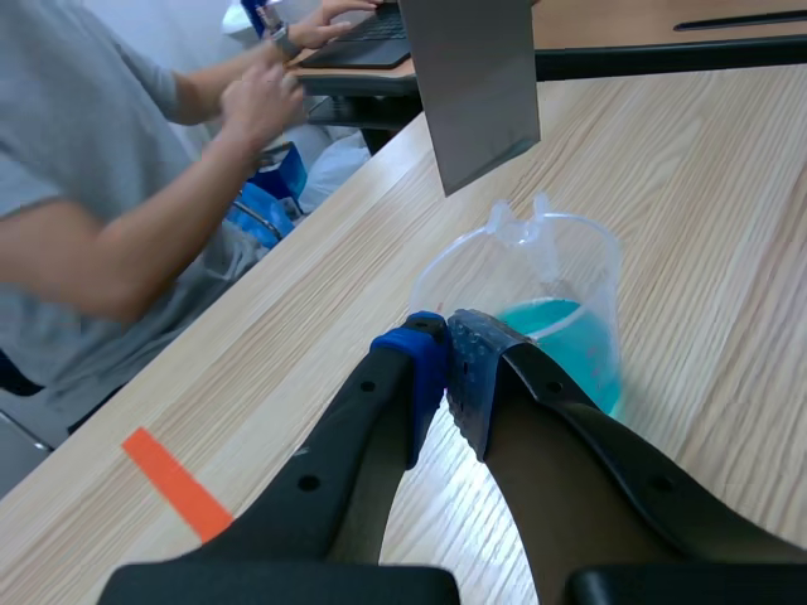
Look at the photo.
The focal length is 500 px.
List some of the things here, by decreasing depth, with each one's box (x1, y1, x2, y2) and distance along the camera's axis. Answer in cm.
1. blue bag: [248, 142, 308, 202]; 195.1 cm
2. white plastic bag: [299, 132, 369, 213]; 193.5 cm
3. wristwatch: [270, 23, 301, 60]; 94.2 cm
4. laptop: [299, 3, 410, 69]; 87.0 cm
5. orange tape strip: [122, 427, 233, 542]; 29.9 cm
6. clear plastic cup: [410, 194, 620, 413]; 26.7 cm

